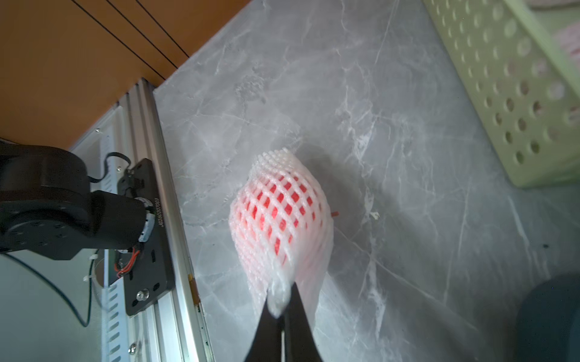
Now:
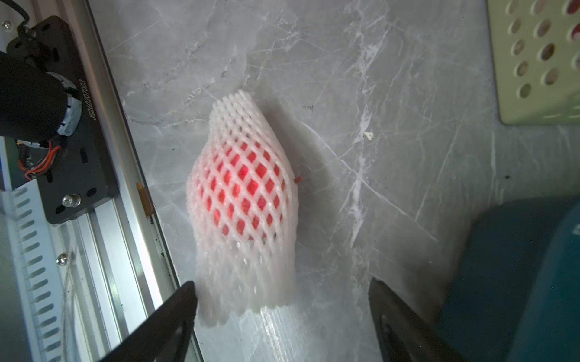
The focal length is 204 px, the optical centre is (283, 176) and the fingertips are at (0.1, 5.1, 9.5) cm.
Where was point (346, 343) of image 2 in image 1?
out of view
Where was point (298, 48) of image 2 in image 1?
[303, 149]
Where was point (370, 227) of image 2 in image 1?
[394, 313]
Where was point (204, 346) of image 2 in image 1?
out of view
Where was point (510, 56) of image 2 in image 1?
[494, 125]
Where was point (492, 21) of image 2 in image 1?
[470, 95]
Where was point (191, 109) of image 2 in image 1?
[225, 210]
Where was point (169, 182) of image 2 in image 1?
[210, 273]
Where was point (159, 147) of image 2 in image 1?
[203, 243]
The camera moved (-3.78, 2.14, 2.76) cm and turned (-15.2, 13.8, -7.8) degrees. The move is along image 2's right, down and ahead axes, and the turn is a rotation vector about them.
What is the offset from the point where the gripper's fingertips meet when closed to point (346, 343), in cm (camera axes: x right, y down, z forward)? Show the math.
In image 1: out of view, so can't triangulate
Estimated depth ≈ 15.6 cm
Right of the camera ≈ 4.9 cm
Down from the camera ≈ 12.0 cm
Offset = (right, down, depth) - fingertips = (4.9, 12.0, 15.6) - (0.1, 5.1, 9.5) = (4.8, 6.9, 6.1) cm
Between the fingers? no
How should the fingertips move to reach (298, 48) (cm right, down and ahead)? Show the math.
In image 1: (303, 149)
Lens distortion: small, but non-square pixels can throw off triangulation
Estimated depth ≈ 18.7 cm
Right of the camera ≈ 1.4 cm
Down from the camera ≈ -11.0 cm
Offset = (right, down, depth) - fingertips = (1.4, -11.0, 18.7) - (0.1, 5.1, 9.5) = (1.3, -16.1, 9.2) cm
Between the fingers? no
